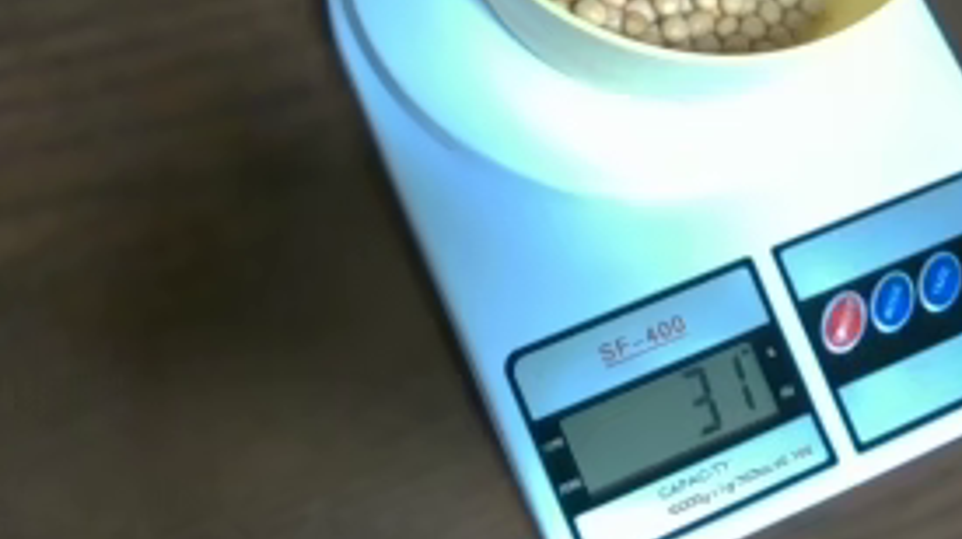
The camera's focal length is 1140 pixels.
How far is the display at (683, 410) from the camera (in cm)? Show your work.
Real size ≈ 5.1 cm
Opposite edges: (573, 460), (762, 375)
Size in pixels = √((762 − 573)² + (460 − 375)²) = 207 px
Distance from the camera = focal length × real size / size in pixels = 1140 × 5.1 / 207 = 28.1 cm
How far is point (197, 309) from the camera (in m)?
0.28
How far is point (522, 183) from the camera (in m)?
0.28
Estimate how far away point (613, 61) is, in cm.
23.6
